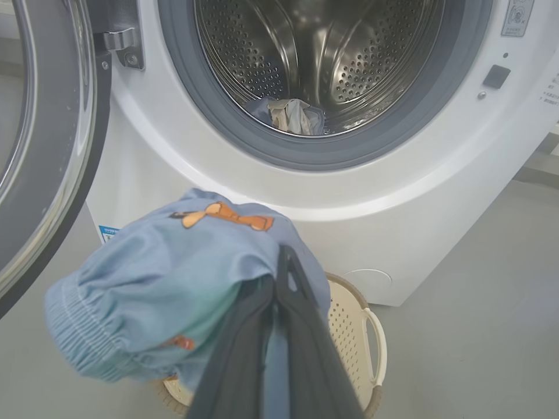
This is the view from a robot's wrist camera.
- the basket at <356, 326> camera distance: 0.44 m
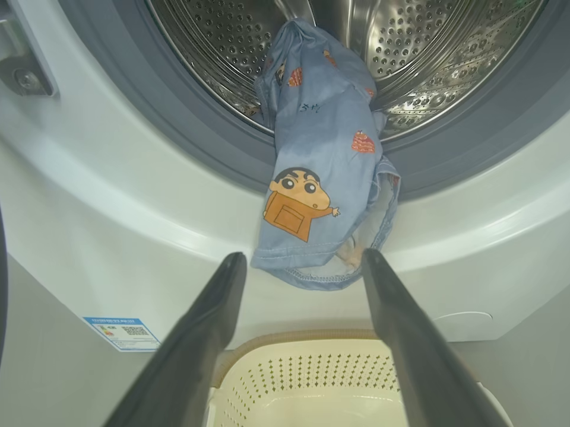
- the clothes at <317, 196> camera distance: 0.20 m
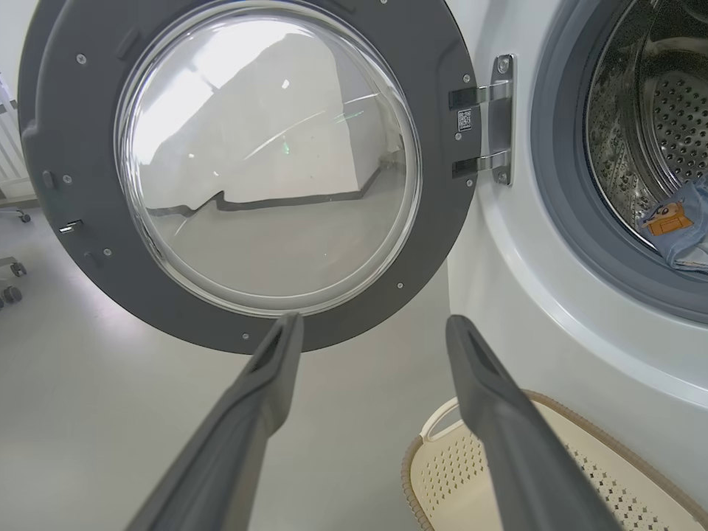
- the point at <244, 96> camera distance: 0.32 m
